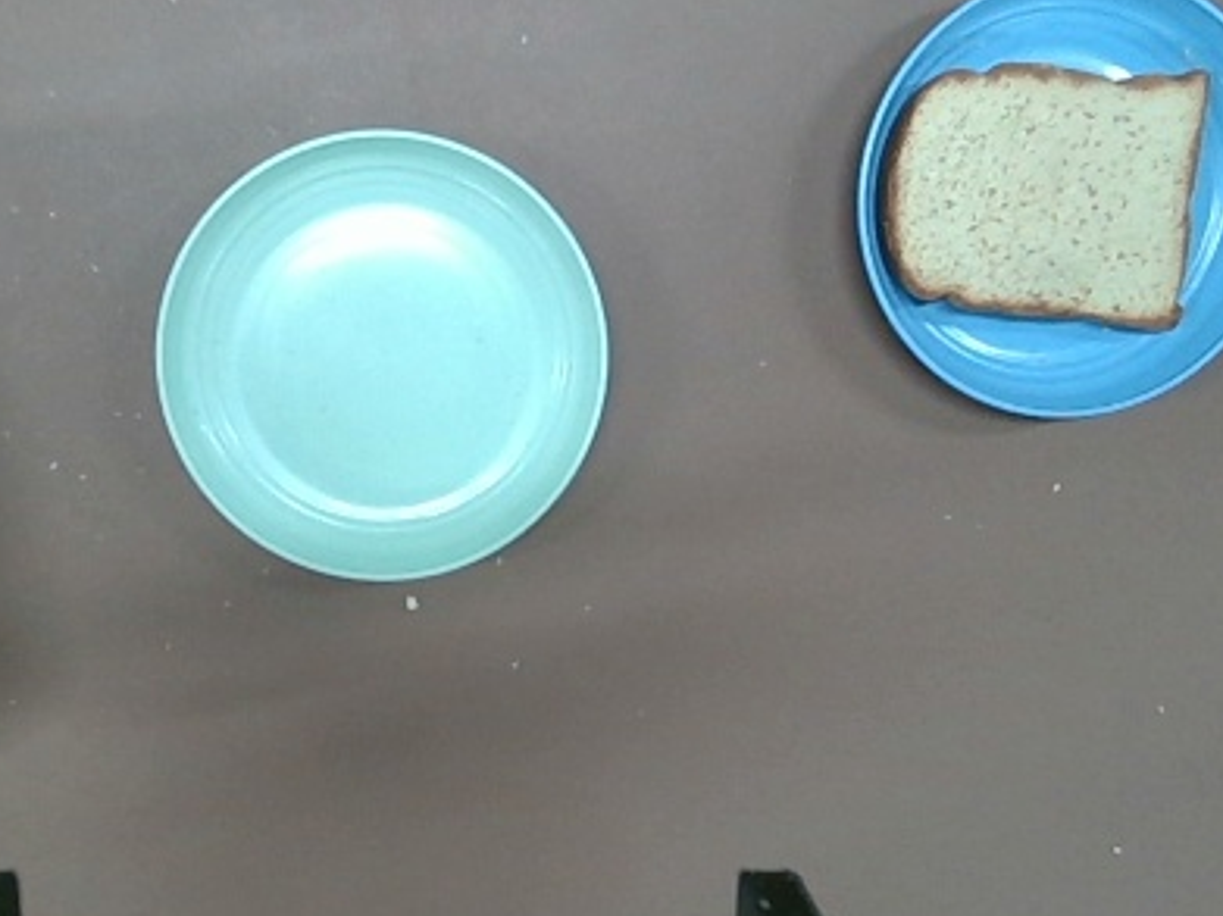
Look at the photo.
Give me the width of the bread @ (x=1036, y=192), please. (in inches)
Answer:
5.5 in
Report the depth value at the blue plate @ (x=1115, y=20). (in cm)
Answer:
54.3 cm
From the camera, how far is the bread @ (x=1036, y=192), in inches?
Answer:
21.0 in
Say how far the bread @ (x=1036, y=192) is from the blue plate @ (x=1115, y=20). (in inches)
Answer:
3.5 in
